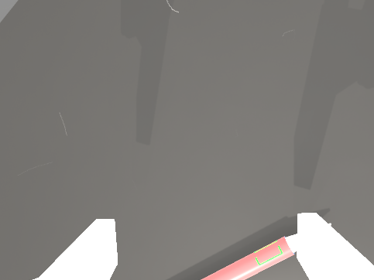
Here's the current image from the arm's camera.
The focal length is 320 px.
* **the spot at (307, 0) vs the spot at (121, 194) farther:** spot at (121, 194)
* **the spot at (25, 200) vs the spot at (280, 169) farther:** spot at (25, 200)
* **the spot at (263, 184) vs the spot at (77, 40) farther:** spot at (77, 40)
